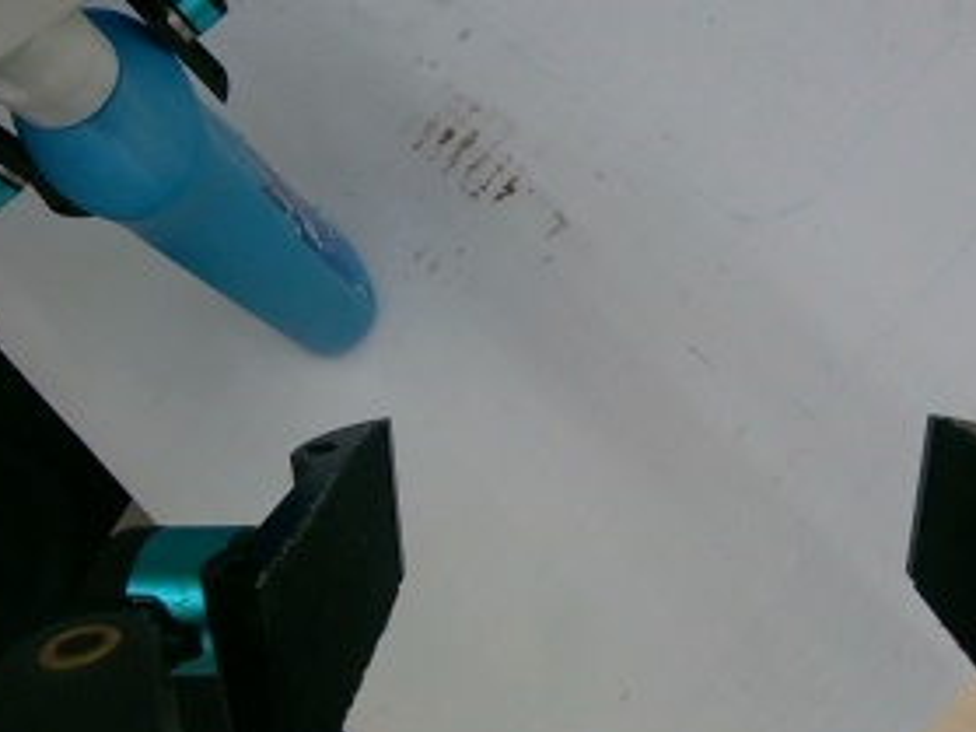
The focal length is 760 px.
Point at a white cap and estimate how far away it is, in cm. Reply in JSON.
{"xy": [54, 78], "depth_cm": 20.1}
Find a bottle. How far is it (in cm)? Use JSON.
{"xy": [141, 155], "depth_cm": 22.2}
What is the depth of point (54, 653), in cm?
6.1
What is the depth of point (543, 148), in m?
0.392
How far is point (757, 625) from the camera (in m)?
0.339
